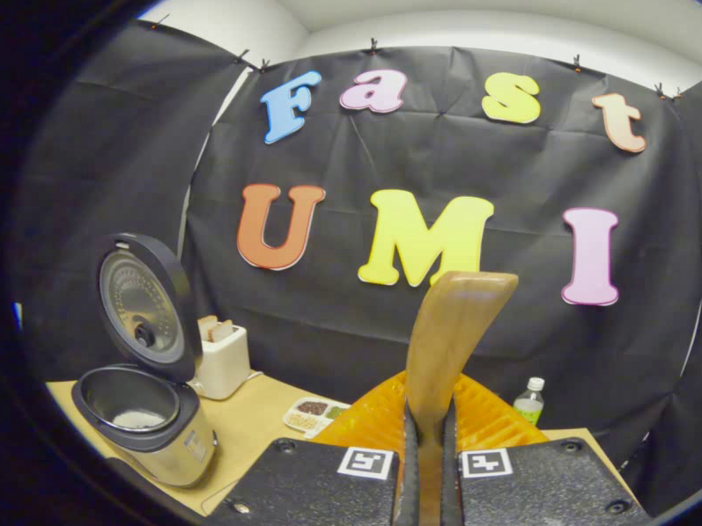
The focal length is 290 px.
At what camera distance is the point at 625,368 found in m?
0.485

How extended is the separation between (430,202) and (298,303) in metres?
0.537

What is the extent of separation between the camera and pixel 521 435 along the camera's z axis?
6.6 cm

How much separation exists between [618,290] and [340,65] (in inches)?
56.37

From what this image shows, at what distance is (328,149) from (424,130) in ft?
1.110

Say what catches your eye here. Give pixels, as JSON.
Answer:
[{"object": "silver rice cooker", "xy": [146, 424]}]

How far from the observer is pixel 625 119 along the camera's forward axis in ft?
1.651

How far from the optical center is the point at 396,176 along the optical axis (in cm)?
84.4

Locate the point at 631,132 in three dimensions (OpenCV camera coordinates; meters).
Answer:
(0.907, -0.532, 0.498)

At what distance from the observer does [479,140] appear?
748mm

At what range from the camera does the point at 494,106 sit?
2.397 feet

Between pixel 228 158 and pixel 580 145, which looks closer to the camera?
pixel 580 145

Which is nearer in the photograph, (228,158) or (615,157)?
(615,157)

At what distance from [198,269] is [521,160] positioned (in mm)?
1251

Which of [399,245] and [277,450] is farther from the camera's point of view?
[399,245]

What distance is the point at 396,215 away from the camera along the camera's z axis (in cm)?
82.3

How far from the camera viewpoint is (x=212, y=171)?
106.3cm

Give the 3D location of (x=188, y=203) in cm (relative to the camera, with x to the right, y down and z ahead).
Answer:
(-72.6, -27.8, 106.3)
